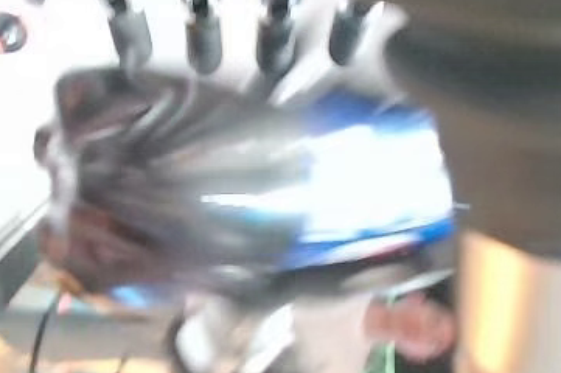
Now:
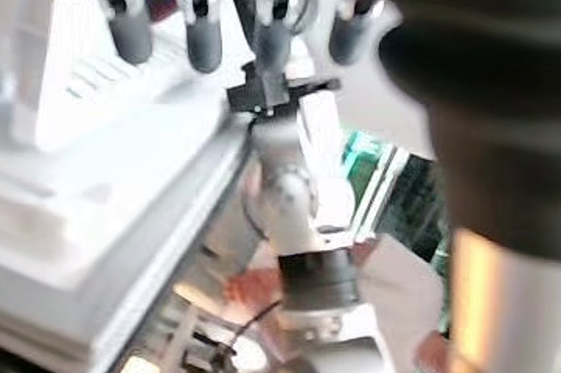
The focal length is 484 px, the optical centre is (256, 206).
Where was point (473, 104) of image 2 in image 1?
on the gripper
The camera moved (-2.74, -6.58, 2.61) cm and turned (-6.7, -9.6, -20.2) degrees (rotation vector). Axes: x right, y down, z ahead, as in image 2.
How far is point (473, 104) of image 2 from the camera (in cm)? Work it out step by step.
Same point in image 1: it moves with the camera, so can't triangulate
Depth by eye ≈ 6.0 cm
